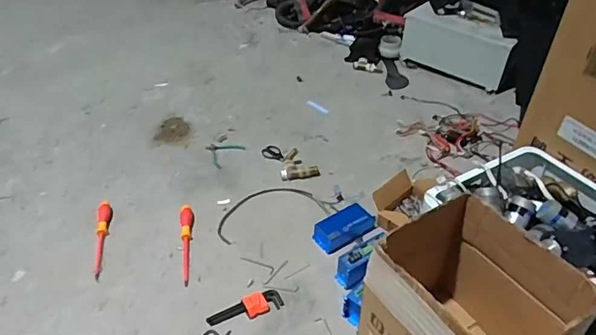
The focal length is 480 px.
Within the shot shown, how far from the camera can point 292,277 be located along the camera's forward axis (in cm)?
115.4

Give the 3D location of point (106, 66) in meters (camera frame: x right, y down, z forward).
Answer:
(-0.764, -0.404, 1.899)

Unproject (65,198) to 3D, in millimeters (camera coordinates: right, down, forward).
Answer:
(-662, 89, 1355)

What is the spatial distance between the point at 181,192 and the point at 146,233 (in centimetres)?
16.9

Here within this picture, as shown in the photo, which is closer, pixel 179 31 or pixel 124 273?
pixel 124 273

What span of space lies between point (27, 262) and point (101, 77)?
88.1cm

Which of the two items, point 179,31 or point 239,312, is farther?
point 179,31

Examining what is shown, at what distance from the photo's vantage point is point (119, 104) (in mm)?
1686

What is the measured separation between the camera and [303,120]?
5.295 ft

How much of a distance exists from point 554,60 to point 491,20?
620 mm

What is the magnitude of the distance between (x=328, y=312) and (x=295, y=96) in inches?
33.65

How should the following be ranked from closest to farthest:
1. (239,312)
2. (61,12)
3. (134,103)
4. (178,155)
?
(239,312)
(178,155)
(134,103)
(61,12)

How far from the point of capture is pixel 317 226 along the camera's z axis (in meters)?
1.22

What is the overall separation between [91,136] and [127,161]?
0.610ft

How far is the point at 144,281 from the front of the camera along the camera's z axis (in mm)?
1133

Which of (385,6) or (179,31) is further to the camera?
(179,31)

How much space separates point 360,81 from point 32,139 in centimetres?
113.6

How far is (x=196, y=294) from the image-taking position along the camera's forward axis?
1.11m

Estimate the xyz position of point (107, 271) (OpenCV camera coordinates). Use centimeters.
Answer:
(-45.8, 25.1, 114.6)

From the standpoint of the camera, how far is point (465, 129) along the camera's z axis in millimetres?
1483

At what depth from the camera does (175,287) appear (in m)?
1.13

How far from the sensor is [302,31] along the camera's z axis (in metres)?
2.06

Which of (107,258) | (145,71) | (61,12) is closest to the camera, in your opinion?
(107,258)
